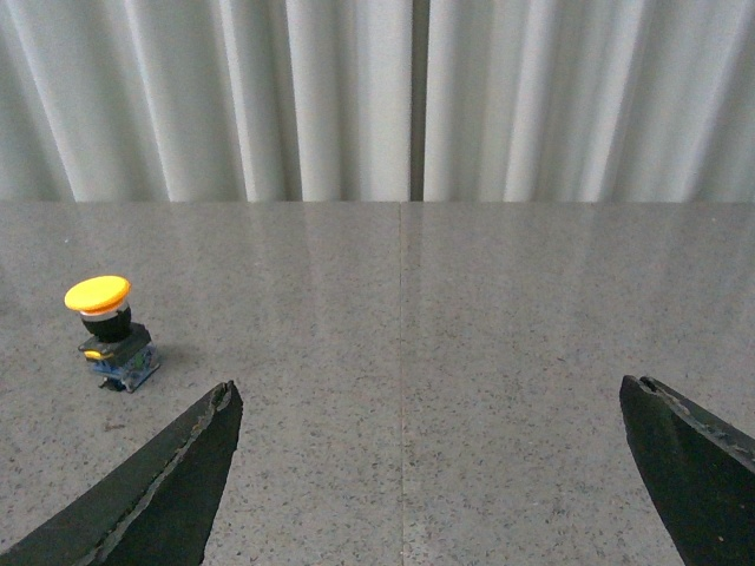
Does the yellow cap seen at <96, 295> appear on the left or right relative to the tool tip? -> I'm going with left.
Along the approach axis, how far is the yellow cap seen at <96, 295> ahead of the jaws (centimetres)? -> 18.4 centimeters in the pointing direction.
